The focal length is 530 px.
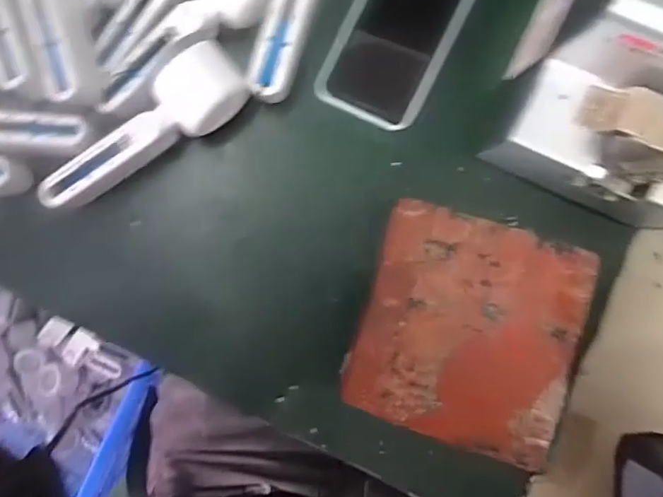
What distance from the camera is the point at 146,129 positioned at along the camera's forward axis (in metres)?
0.362

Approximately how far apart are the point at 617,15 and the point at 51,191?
1.185ft

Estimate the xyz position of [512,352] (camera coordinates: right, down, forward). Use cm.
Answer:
(11.2, 6.4, 37.2)

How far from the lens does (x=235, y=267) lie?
451mm

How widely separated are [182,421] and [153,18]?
40.4cm

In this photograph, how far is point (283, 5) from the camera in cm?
35.7

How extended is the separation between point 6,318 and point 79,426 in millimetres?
236

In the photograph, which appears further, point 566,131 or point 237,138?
point 237,138

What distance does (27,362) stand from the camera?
0.895 m

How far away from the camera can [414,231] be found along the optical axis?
36.8cm

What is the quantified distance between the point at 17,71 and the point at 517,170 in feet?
1.167

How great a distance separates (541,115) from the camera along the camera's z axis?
1.088 feet

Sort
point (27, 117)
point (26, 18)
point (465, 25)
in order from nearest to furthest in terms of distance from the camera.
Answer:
1. point (26, 18)
2. point (27, 117)
3. point (465, 25)

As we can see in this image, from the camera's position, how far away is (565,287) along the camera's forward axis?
1.221ft

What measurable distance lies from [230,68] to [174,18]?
0.182 feet

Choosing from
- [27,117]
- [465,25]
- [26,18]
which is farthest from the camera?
[465,25]

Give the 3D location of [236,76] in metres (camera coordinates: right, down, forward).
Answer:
(-0.069, -0.124, 0.364)

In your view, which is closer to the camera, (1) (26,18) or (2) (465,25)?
(1) (26,18)

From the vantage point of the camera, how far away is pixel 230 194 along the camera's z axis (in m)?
0.435

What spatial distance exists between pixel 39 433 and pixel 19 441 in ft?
0.118

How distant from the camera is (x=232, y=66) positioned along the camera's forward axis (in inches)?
14.29

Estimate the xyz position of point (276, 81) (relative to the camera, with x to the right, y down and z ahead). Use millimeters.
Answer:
(-40, -120, 366)

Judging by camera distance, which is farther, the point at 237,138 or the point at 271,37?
the point at 237,138
